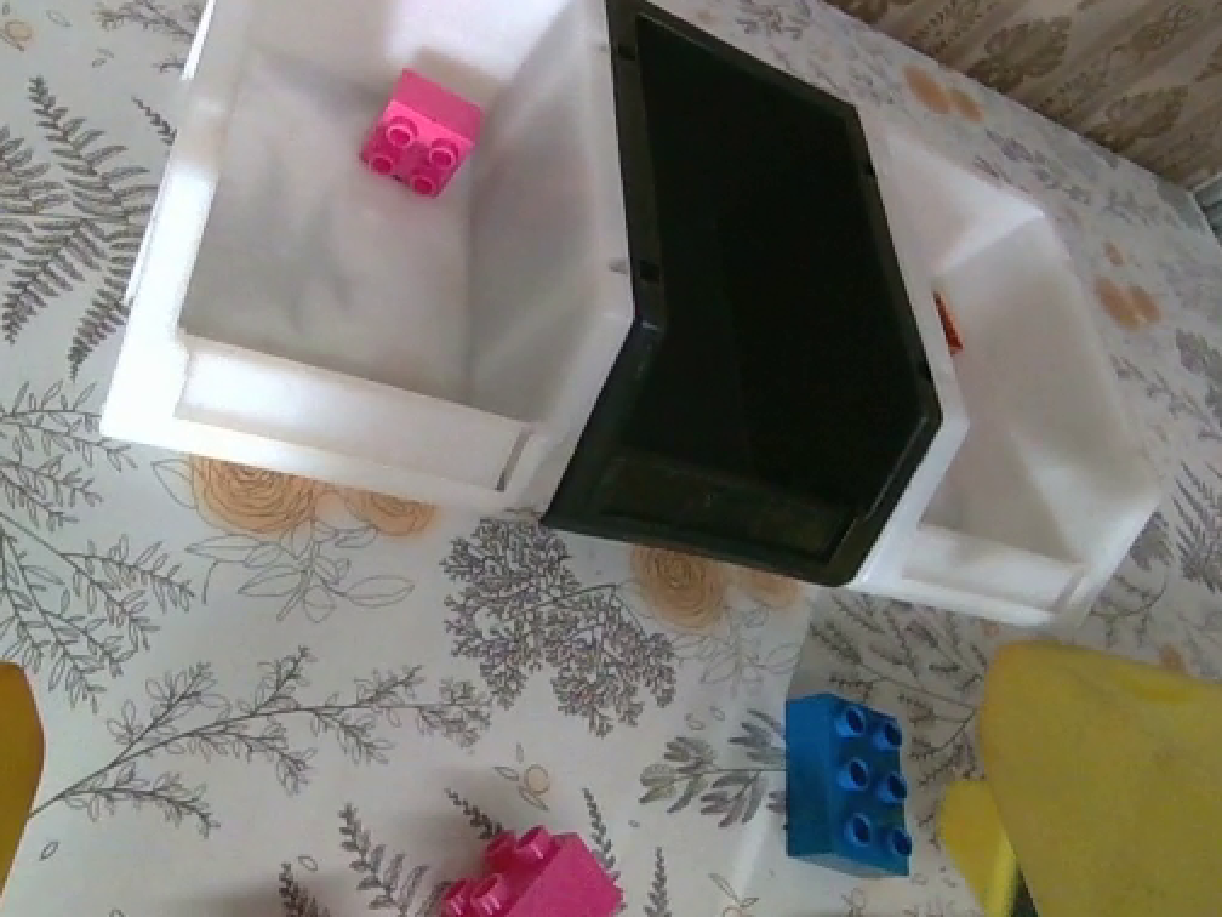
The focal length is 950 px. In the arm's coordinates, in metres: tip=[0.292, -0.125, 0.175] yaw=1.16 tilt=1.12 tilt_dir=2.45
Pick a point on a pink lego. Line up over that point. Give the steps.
Pink lego: at (541, 886)
Spot straight below the gripper: (154, 864)
Gap right in the image ≈ 0.081 m
Gap up in the image ≈ -0.004 m
Image right, in the arm's axes = (cos(yaw), sin(yaw)) = (cos(1.16), sin(1.16)) = (0.399, 0.917)
Image up, in the arm's axes = (-sin(yaw), cos(yaw)) = (-0.917, 0.399)
Move = gap right × image right + gap up × image up = 0.081 × (0.399, 0.917) + (-0.004) × (-0.917, 0.399) = (0.036, 0.073) m
Target = tip + move = (0.292, -0.125) + (0.036, 0.073) = (0.328, -0.052) m
Length of the move = √(0.036² + 0.073²) = 0.081 m
Lined up to begin with (within 0.02 m)? 0.081 ≥ 0.02, so no
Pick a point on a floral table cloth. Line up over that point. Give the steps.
Floral table cloth: at (304, 687)
Spot straight below the gripper: (154, 864)
Gap right in the image ≈ 0.030 m
Gap up in the image ≈ 0.042 m
Image right, in the arm's axes = (cos(yaw), sin(yaw)) = (cos(1.16), sin(1.16)) = (0.399, 0.917)
Image up, in the arm's axes = (-sin(yaw), cos(yaw)) = (-0.917, 0.399)
Move = gap right × image right + gap up × image up = 0.030 × (0.399, 0.917) + 0.042 × (-0.917, 0.399) = (-0.027, 0.044) m
Target = tip + move = (0.292, -0.125) + (-0.027, 0.044) = (0.265, -0.081) m
Length of the move = √((-0.027)² + 0.044²) = 0.052 m
Lined up to begin with (within 0.02 m)? 0.052 ≥ 0.02, so no
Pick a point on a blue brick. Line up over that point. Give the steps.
Blue brick: at (844, 743)
Spot straight below the gripper: (154, 864)
Gap right in the image ≈ 0.201 m
Gap up in the image ≈ 0.040 m
Image right, in the arm's axes = (cos(yaw), sin(yaw)) = (cos(1.16), sin(1.16)) = (0.399, 0.917)
Image up, in the arm's axes = (-sin(yaw), cos(yaw)) = (-0.917, 0.399)
Move = gap right × image right + gap up × image up = 0.201 × (0.399, 0.917) + 0.040 × (-0.917, 0.399) = (0.044, 0.200) m
Target = tip + move = (0.292, -0.125) + (0.044, 0.200) = (0.336, 0.075) m
Length of the move = √(0.044² + 0.200²) = 0.205 m
Lined up to begin with (within 0.02 m)? 0.205 ≥ 0.02, so no
